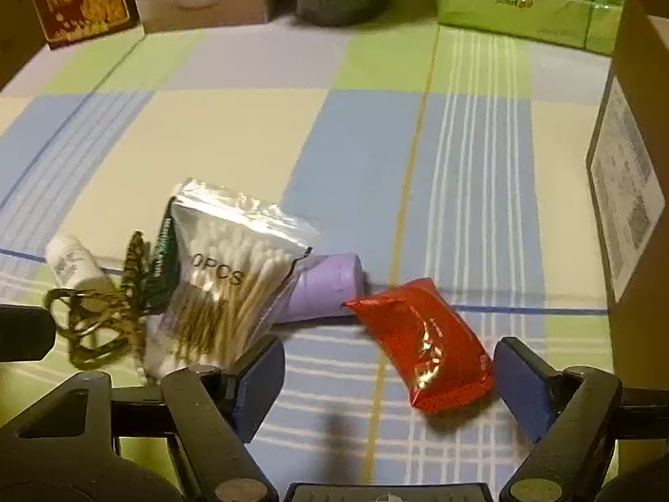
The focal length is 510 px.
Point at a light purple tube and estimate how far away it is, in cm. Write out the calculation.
Location: (327, 280)
Endpoints: (313, 255), (321, 317)
Size in pixels = sqrt((321 - 313)^2 + (317 - 255)^2) = 63 px
Physical size ≈ 2.7 cm
Depth = focal length * physical size / size in pixels = 510 * 2.7 / 63 = 21.9 cm
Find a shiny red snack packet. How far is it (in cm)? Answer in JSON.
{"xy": [443, 365], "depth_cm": 18.1}
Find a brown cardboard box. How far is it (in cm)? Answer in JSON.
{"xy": [667, 128], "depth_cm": 16.3}
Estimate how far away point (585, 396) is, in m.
0.08
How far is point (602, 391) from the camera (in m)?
0.09
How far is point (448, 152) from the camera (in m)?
0.30
